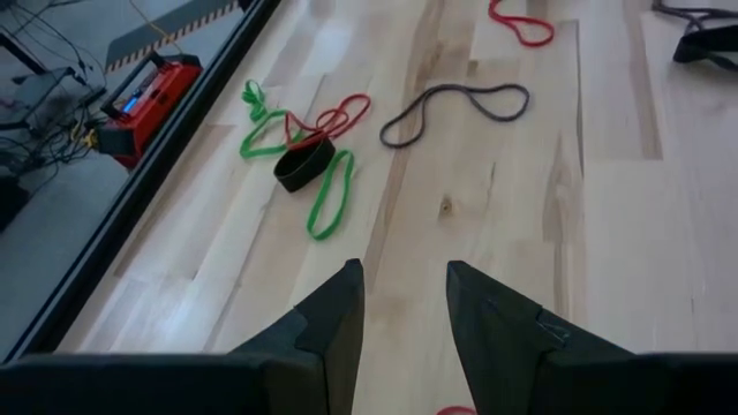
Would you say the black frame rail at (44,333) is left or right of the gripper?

left

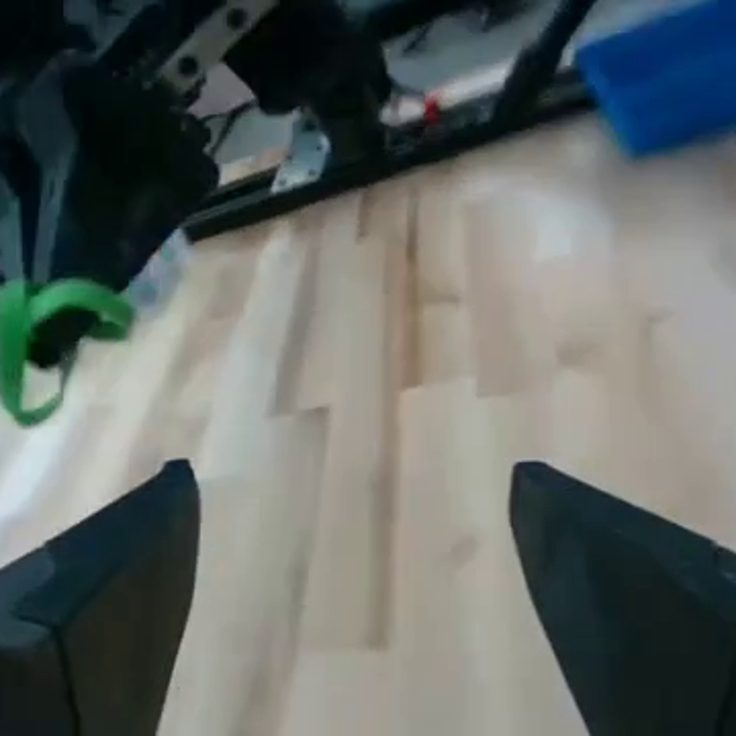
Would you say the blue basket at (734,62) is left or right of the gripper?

right

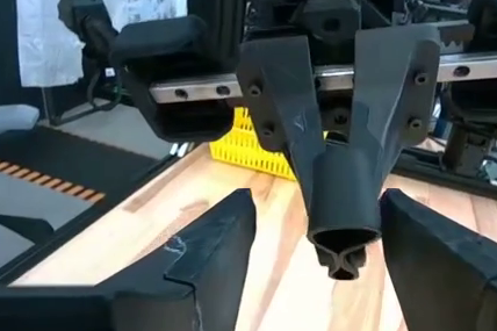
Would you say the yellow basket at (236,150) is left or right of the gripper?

left

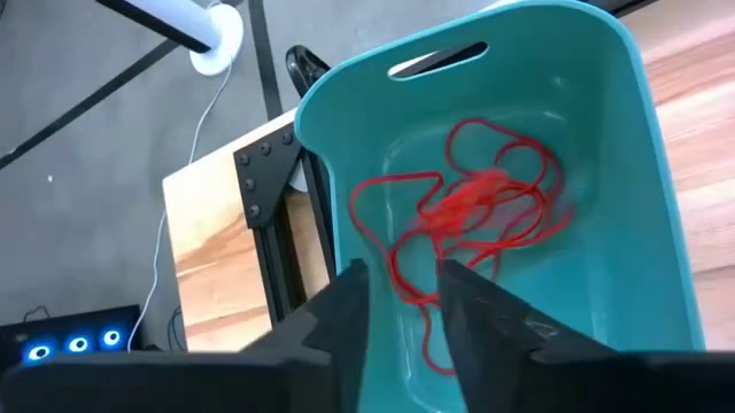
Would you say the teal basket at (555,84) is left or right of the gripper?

right

